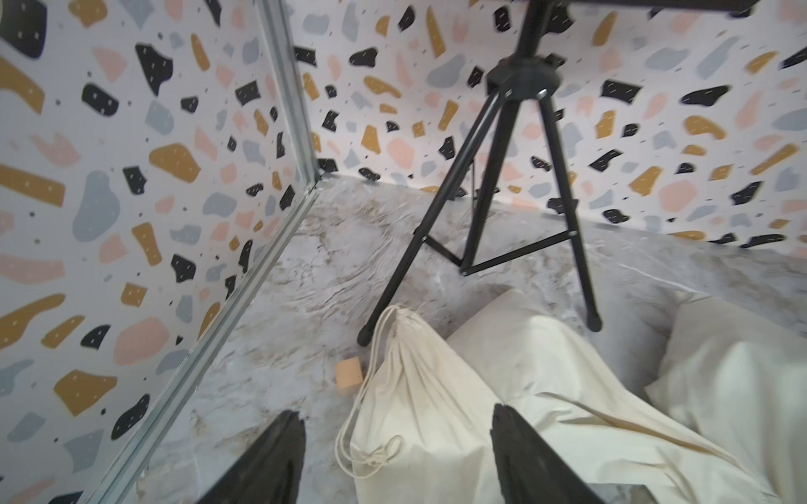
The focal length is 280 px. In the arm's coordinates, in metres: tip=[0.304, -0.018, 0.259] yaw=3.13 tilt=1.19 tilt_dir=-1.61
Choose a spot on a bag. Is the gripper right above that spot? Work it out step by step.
Bag: at (421, 448)
Spot straight below the gripper: (386, 486)
Gap right in the picture ≈ 0.034 m
Gap up in the picture ≈ 0.028 m
Picture right, in the arm's axes = (cos(yaw), sin(yaw)) = (cos(3.13), sin(3.13)) = (-1.000, 0.012)
Picture up, in the arm's axes = (-sin(yaw), cos(yaw)) = (-0.012, -1.000)
Move = gap right × picture right + gap up × picture up = 0.034 × (-1.000, 0.012) + 0.028 × (-0.012, -1.000) = (-0.034, -0.028) m
New position = tip + move = (0.304, -0.018) + (-0.034, -0.028) = (0.270, -0.046) m
Distance to move = √((-0.034)² + (-0.028)²) = 0.044 m
Lined up (within 0.02 m)? 0.044 ≥ 0.02, so no
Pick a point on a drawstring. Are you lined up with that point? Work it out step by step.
Drawstring: at (385, 452)
Spot straight below the gripper: (386, 486)
Gap right in the picture ≈ -0.001 m
Gap up in the picture ≈ 0.025 m
Picture right, in the arm's axes = (cos(yaw), sin(yaw)) = (cos(3.13), sin(3.13)) = (-1.000, 0.012)
Picture up, in the arm's axes = (-sin(yaw), cos(yaw)) = (-0.012, -1.000)
Move = gap right × picture right + gap up × picture up = -0.001 × (-1.000, 0.012) + 0.025 × (-0.012, -1.000) = (0.001, -0.025) m
New position = tip + move = (0.304, -0.018) + (0.001, -0.025) = (0.305, -0.043) m
Distance to move = √(0.001² + (-0.025)²) = 0.025 m
Lined up (within 0.02 m)? 0.025 ≥ 0.02, so no
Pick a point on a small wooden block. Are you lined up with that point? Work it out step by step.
Small wooden block: at (349, 368)
Spot straight below the gripper: (386, 486)
Gap right in the picture ≈ -0.046 m
Gap up in the picture ≈ 0.105 m
Picture right, in the arm's axes = (cos(yaw), sin(yaw)) = (cos(3.13), sin(3.13)) = (-1.000, 0.012)
Picture up, in the arm's axes = (-sin(yaw), cos(yaw)) = (-0.012, -1.000)
Move = gap right × picture right + gap up × picture up = -0.046 × (-1.000, 0.012) + 0.105 × (-0.012, -1.000) = (0.045, -0.106) m
New position = tip + move = (0.304, -0.018) + (0.045, -0.106) = (0.349, -0.124) m
Distance to move = √(0.045² + (-0.106)²) = 0.115 m
Lined up (within 0.02 m)? 0.115 ≥ 0.02, so no
